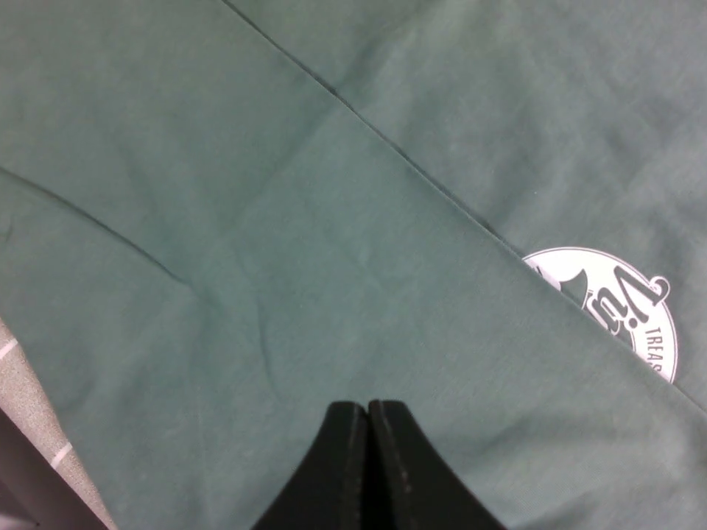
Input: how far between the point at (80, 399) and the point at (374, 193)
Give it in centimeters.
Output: 14.9 cm.
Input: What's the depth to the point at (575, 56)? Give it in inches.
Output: 11.3 in.
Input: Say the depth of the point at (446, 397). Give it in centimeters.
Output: 27.1 cm.
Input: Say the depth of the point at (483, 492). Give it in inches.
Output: 10.5 in.
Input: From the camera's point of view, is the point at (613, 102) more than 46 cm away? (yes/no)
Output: No.
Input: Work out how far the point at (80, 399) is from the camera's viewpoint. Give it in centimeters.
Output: 27.6 cm.
